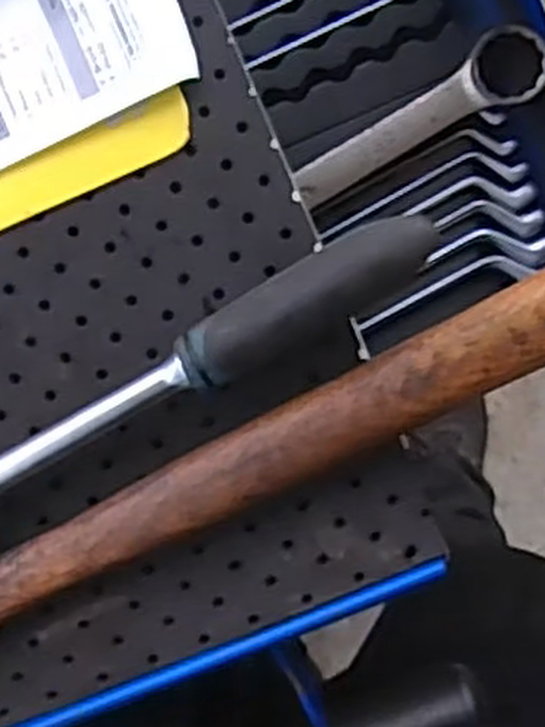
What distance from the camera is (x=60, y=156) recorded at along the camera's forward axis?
37.0 centimetres

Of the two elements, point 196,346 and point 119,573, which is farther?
point 119,573

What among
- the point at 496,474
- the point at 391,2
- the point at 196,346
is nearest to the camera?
the point at 196,346

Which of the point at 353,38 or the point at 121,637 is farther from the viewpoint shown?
the point at 353,38

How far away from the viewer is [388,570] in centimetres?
38.2

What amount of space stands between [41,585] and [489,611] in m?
0.28

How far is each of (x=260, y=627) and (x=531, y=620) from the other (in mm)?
244

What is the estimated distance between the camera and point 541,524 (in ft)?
4.29

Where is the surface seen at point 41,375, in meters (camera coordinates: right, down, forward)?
(-0.092, 0.005, 0.380)

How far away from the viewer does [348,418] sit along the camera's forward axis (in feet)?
1.17

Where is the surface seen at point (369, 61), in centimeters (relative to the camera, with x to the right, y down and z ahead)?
(5.3, -16.5, 51.9)

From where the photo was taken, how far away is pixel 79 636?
39.1cm

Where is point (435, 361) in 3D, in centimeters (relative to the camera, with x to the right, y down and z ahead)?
(5.9, -0.1, 35.5)

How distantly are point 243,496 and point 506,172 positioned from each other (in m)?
0.26

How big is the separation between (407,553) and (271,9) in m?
0.30

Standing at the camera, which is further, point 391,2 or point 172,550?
point 391,2

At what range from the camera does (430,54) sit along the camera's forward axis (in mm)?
518

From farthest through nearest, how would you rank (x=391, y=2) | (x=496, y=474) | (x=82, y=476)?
(x=496, y=474) > (x=391, y=2) > (x=82, y=476)

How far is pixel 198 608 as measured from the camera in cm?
38.6

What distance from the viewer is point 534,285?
1.162 ft

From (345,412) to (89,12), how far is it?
18.3 centimetres

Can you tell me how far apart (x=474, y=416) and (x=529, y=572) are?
65.5 centimetres

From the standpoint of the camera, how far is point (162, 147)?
1.216 ft
